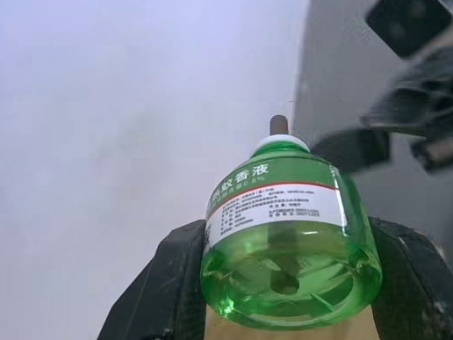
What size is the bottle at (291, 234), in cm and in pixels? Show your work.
Actual size ~ 5.6 cm
Edge pixels: (291, 136), (291, 329)
Size in pixels = 329 - 136 = 193 px
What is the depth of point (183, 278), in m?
0.070
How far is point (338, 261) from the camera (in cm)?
7.2
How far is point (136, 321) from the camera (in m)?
0.061
